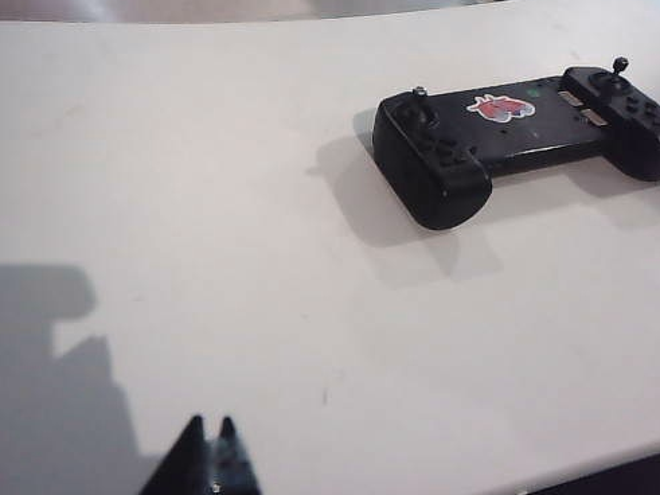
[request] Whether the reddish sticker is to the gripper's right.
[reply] Yep.
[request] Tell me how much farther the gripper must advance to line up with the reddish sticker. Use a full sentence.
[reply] Along the gripper's pointing direction, the reddish sticker lies ahead of the fingertips by 14.4 inches.
